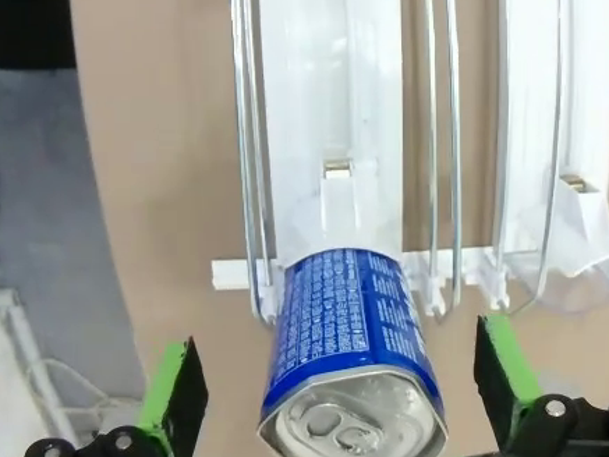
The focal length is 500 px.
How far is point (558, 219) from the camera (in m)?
0.227
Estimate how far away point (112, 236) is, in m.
0.261
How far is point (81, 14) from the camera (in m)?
0.224
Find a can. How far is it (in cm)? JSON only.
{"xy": [353, 411], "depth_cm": 12.5}
